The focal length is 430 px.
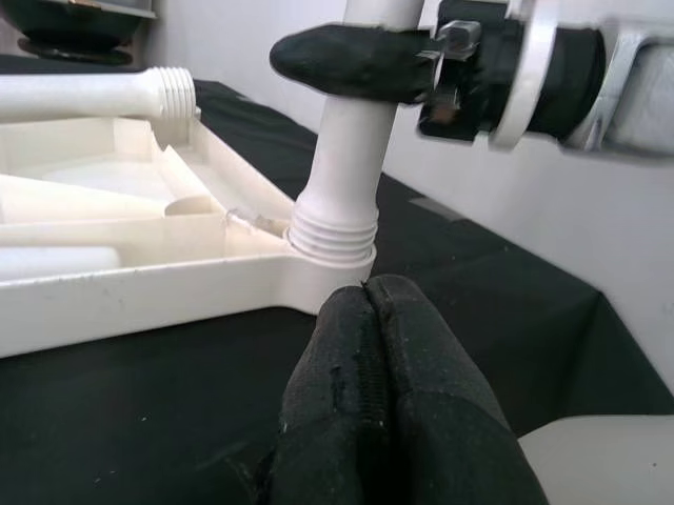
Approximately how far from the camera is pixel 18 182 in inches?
10.75

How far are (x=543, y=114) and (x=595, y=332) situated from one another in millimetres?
242

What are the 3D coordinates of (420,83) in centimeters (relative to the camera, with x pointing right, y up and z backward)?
(3.7, 7.9, -19.3)

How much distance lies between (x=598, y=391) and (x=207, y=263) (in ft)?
1.096

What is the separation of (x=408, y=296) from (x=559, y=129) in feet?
0.574

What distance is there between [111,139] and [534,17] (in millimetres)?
390

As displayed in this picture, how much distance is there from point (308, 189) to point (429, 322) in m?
0.183

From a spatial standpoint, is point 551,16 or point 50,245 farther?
point 50,245

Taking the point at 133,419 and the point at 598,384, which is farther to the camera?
the point at 598,384

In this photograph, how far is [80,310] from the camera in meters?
0.214

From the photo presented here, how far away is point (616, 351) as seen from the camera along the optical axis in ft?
1.169

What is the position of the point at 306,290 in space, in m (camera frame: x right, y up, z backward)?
(-0.019, -0.020, -0.263)

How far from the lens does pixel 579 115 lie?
0.201 meters

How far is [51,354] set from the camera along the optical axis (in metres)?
0.209

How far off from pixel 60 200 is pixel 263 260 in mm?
139

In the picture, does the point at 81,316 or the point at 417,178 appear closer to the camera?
the point at 81,316

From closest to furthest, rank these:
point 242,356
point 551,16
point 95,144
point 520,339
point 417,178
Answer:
point 551,16 < point 242,356 < point 520,339 < point 95,144 < point 417,178

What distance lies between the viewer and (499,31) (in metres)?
0.190

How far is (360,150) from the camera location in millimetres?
220

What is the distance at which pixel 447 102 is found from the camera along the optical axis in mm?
200

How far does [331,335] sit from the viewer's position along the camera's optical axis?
73mm

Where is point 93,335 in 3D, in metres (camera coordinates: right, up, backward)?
(-0.125, -0.039, -0.220)

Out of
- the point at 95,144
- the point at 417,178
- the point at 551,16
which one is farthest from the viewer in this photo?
the point at 417,178
